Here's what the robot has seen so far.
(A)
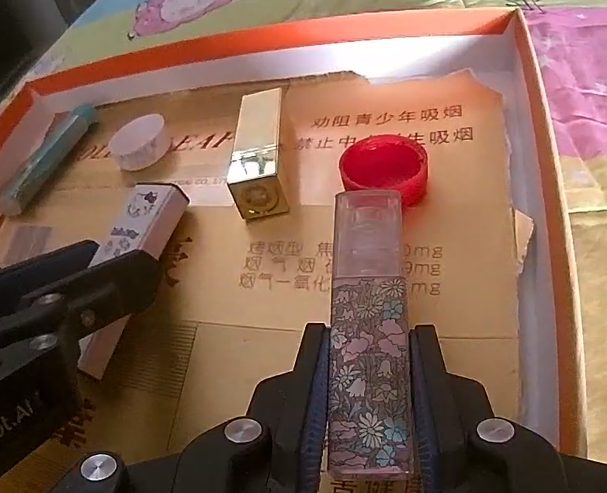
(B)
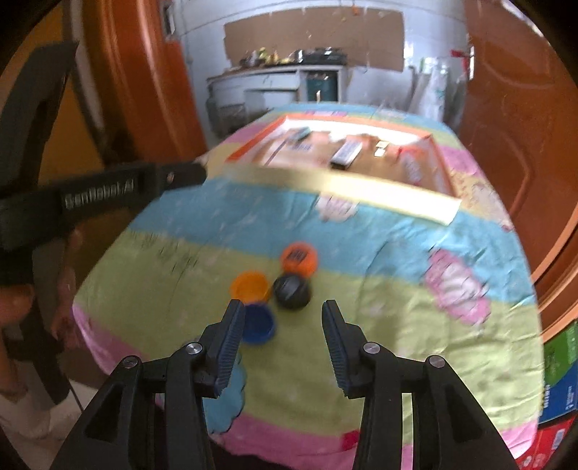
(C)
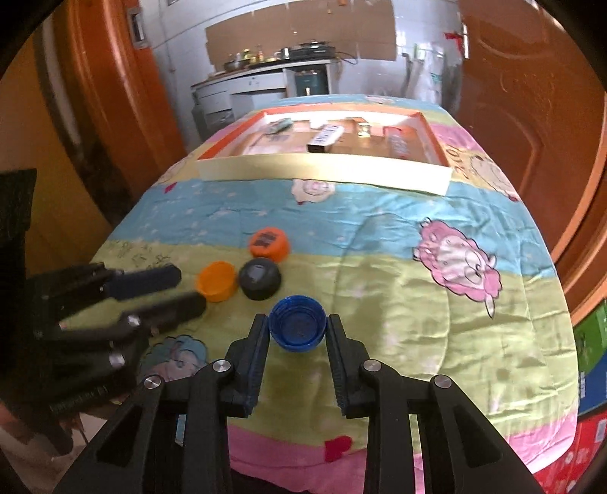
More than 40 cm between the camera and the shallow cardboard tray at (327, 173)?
No
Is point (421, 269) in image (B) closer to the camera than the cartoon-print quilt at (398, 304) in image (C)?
No
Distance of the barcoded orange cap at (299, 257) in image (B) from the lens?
18.4 cm
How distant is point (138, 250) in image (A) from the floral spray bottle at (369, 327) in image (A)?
8.4 cm
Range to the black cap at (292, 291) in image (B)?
16.4 cm
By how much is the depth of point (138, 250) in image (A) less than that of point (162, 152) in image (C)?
17.5 cm
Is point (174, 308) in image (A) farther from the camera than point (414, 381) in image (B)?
Yes
